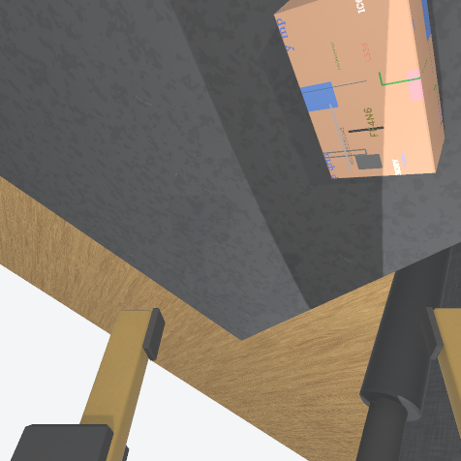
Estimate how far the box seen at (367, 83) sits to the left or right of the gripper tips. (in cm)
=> right by 4.3
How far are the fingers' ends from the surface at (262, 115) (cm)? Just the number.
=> 22.1
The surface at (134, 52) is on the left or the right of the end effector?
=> left
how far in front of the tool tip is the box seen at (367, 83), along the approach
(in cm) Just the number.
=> 14.0
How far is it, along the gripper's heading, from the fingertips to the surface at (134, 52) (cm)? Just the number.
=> 25.7
